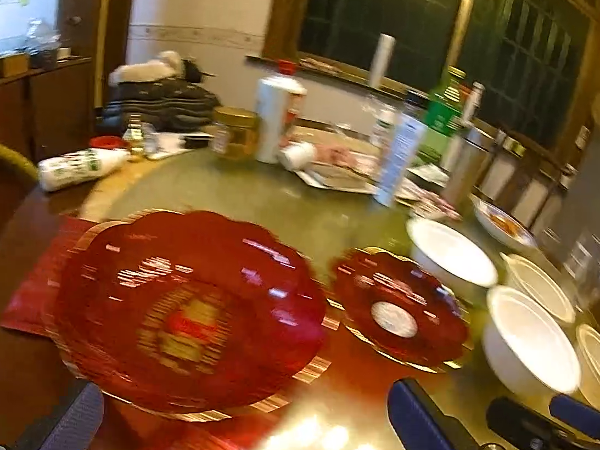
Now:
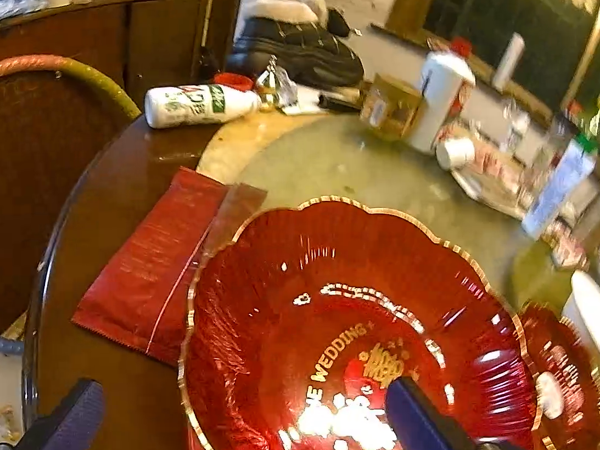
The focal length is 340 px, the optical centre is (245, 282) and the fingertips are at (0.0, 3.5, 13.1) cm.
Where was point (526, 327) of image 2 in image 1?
[357, 269]
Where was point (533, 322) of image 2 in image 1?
[368, 264]
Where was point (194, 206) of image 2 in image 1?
[75, 241]
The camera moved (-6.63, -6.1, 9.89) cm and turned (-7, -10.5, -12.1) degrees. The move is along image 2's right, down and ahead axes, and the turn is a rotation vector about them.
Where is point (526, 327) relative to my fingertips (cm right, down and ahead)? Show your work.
Same point in image 1: (357, 269)
Lens distortion: too large to triangulate
Estimated depth ~ 20.0 cm
Right of the camera ~ 22.6 cm
Down from the camera ~ 3.6 cm
Offset = (right, down, depth) - fingertips = (22.6, 3.6, 20.0) - (0.0, 3.5, 13.1) = (22.6, 0.1, 6.9) cm
Between the fingers? no
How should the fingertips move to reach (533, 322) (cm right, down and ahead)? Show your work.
Same point in image 1: (368, 264)
Lens distortion: too large to triangulate
Estimated depth ~ 20.3 cm
Right of the camera ~ 23.8 cm
Down from the camera ~ 3.3 cm
Offset = (right, down, depth) - fingertips = (23.8, 3.3, 20.3) - (0.0, 3.5, 13.1) = (23.8, -0.2, 7.2) cm
Between the fingers? no
